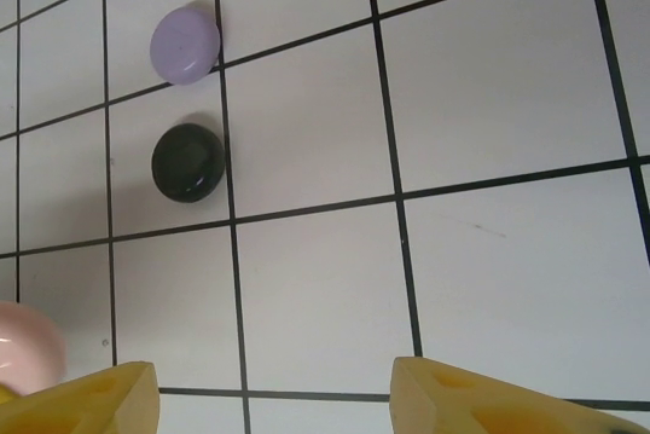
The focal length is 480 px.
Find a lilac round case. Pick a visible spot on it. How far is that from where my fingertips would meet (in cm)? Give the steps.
Where the fingertips would meet: pixel (273, 384), depth ≈ 9.3 cm
Lilac round case: pixel (186, 36), depth ≈ 29.6 cm
Ahead = object depth - fingertip depth = 29.6 - 9.3 = 20.3 cm
Right of the fingertips ≈ -5.0 cm
Down from the fingertips ≈ -14.1 cm
Total distance = sqrt(ahead^2 + right^2 + down^2) = sqrt(20.3^2 + (-5.0)^2 + (-14.1)^2) = 25.2 cm
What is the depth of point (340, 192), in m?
0.261
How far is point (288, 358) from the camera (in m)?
0.264
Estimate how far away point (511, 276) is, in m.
0.219
